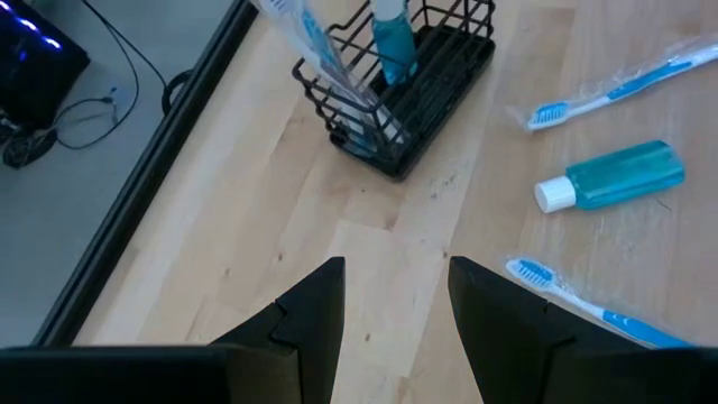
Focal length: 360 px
- To touch the white cap near (554, 192) and then the blue handle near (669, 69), should the gripper travel to the right or left?
= right
- A pointer held at the blue handle should indicate the white cap near (554, 192). Which way in the image does it aim horizontally, right or left?
= left
